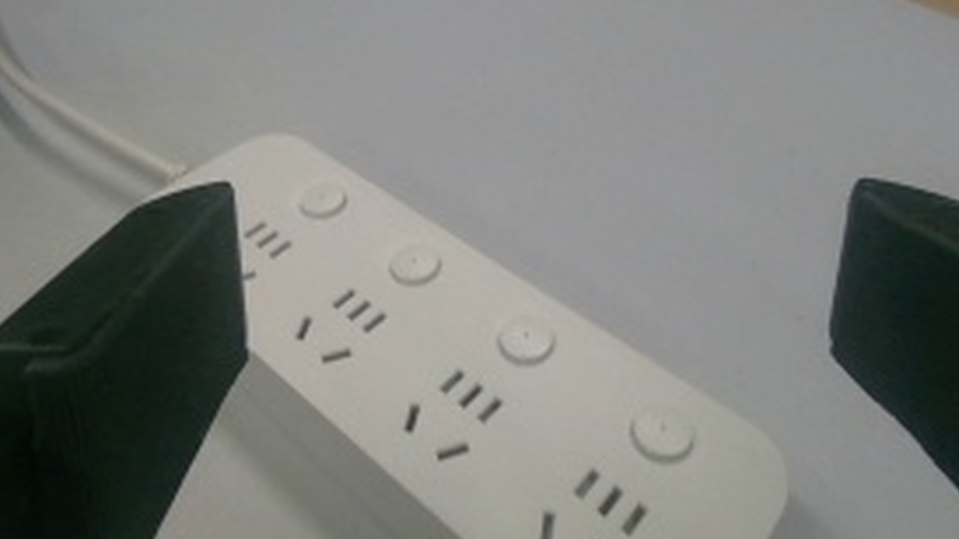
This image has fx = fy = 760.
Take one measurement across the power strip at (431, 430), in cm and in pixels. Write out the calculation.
Actual size ~ 7.2 cm
Edge pixels: (377, 516), (523, 285)
Size in pixels = sqrt((523 - 377)**2 + (516 - 285)**2) = 273 px
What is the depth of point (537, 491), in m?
0.173
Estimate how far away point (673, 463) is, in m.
0.177
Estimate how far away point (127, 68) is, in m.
0.365
